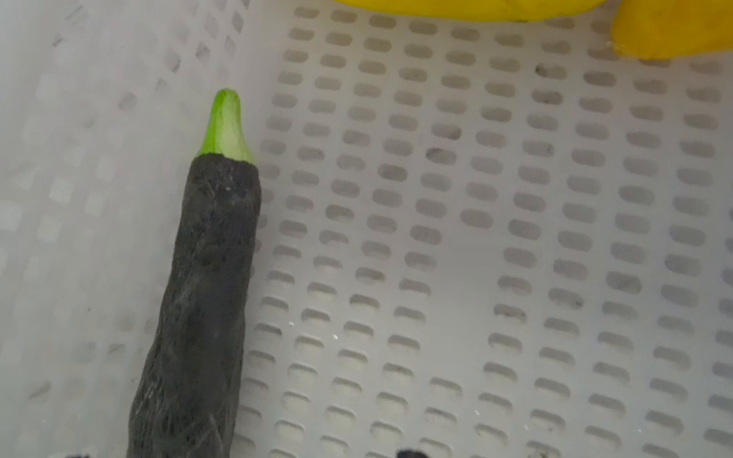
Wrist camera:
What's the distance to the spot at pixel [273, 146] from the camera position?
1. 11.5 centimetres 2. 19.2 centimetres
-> 2.
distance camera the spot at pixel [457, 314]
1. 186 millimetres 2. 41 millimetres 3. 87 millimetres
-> 1.
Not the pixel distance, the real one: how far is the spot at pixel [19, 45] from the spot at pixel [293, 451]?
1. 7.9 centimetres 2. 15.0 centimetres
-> 2.
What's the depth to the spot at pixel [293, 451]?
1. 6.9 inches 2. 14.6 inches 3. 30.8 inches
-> 1.
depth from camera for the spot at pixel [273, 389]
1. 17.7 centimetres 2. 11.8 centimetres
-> 1.
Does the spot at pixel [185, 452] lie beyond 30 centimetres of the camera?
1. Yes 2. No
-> 2.
